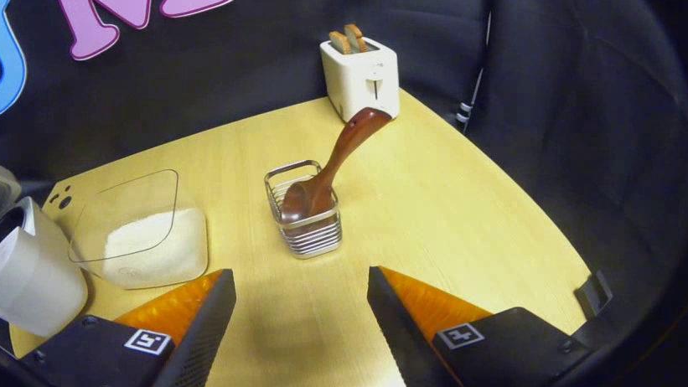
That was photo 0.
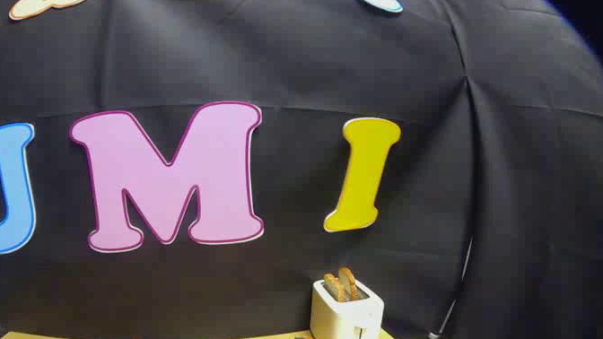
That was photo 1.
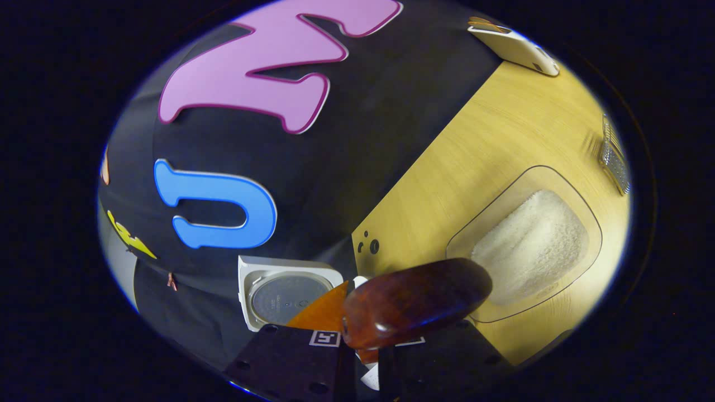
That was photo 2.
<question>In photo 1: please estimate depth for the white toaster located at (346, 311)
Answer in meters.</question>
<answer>approx. 0.530 meters</answer>
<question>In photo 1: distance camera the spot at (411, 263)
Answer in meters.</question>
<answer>approx. 0.738 meters</answer>
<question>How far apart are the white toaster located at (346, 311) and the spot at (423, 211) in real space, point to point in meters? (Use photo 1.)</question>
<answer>approx. 0.378 meters</answer>
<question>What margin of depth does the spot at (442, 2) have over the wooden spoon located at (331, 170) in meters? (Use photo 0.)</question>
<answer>approx. 0.191 meters</answer>
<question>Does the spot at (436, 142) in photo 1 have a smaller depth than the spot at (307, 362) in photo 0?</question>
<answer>nope</answer>
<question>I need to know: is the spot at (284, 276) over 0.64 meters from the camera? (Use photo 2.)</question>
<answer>nope</answer>
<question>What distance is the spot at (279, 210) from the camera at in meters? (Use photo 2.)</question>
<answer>approx. 0.384 meters</answer>
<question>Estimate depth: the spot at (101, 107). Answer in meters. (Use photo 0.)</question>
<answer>approx. 0.382 meters</answer>
